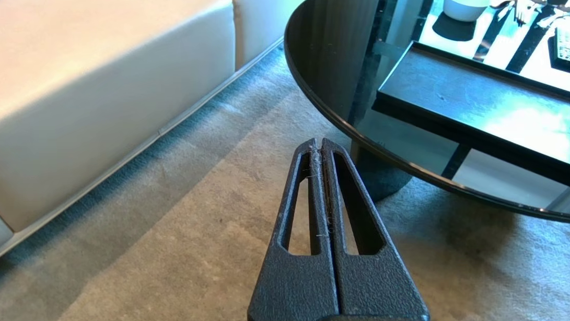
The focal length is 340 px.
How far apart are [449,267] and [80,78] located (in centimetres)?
96.0

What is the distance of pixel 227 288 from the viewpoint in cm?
81.4

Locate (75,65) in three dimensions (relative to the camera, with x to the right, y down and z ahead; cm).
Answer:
(-41.5, -18.9, 68.9)

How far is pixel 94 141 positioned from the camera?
783 mm

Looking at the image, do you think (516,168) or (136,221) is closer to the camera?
(516,168)

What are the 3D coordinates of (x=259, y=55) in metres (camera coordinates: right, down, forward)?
(-0.095, -0.402, 1.328)

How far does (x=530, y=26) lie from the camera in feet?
3.029

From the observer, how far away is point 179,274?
83.5 centimetres

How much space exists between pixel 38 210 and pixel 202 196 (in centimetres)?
39.6

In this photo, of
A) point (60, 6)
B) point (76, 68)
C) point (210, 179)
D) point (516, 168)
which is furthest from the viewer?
point (210, 179)

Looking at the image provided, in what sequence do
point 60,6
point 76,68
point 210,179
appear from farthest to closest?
point 210,179
point 60,6
point 76,68

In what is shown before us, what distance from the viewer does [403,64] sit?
720 millimetres

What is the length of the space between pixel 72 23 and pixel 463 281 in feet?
3.696

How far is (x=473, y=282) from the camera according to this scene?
85.1cm

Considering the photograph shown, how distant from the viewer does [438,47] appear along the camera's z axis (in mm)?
806

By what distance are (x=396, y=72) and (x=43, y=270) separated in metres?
0.934

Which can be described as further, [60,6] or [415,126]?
[60,6]

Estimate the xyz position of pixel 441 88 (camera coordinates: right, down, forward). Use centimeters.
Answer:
(30.7, -14.0, 66.6)

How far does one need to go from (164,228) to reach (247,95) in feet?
2.146

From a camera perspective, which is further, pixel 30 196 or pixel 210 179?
pixel 210 179

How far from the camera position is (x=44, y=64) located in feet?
2.229

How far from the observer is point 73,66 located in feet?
2.251

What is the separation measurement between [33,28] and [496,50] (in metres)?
1.060
